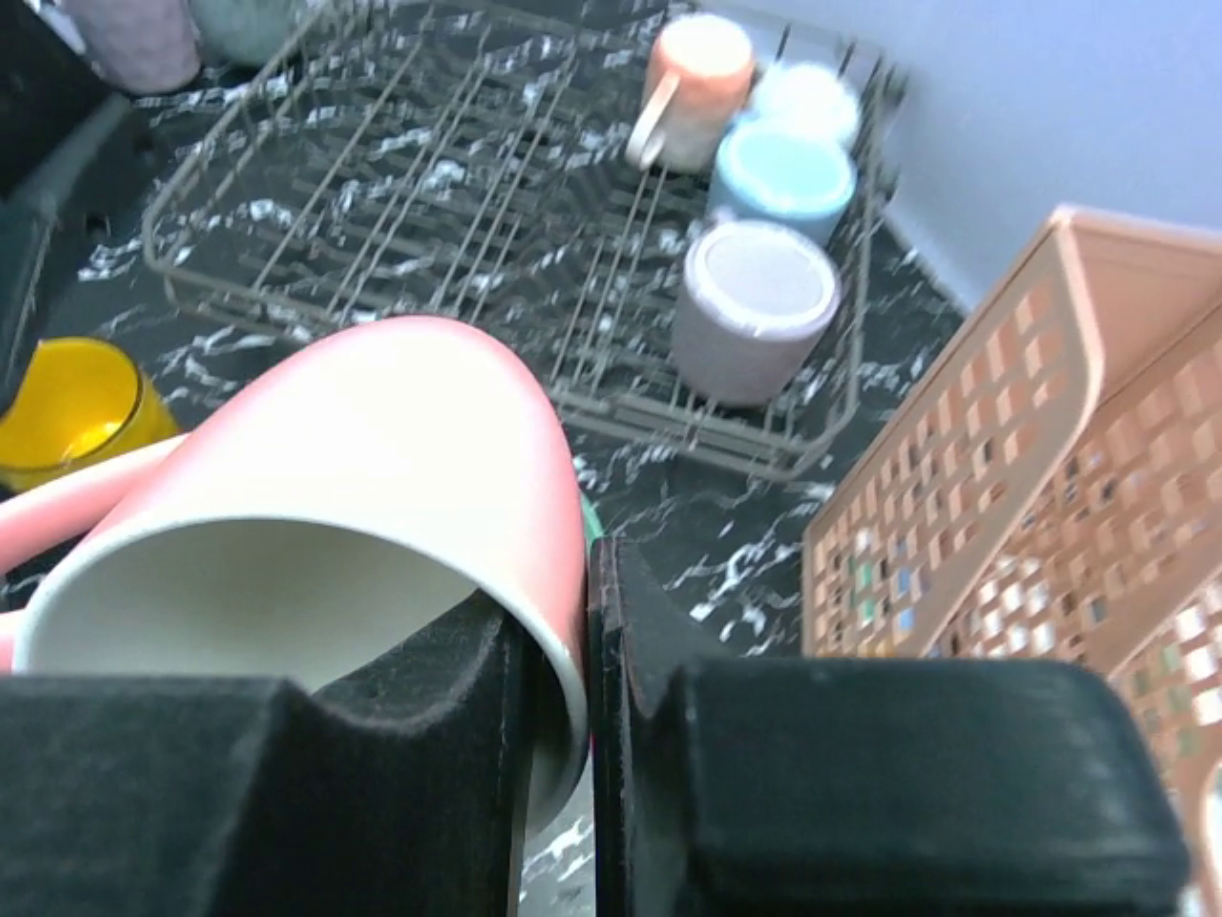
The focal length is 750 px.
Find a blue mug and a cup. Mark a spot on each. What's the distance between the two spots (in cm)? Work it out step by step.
Blue mug: at (783, 172), depth ~ 53.3 cm
Cup: at (701, 62), depth ~ 58.3 cm
Gap across the image ~ 11.9 cm
Depth gap = 58.3 - 53.3 = 5.0 cm
Total distance = sqrt(gap across the image**2 + depth gap**2) = sqrt(11.9**2 + 5.0**2) = 12.9 cm
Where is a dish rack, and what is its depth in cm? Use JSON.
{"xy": [422, 161], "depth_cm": 63.6}
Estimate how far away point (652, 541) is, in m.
0.486
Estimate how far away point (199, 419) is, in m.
0.495
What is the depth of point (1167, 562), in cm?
29.1
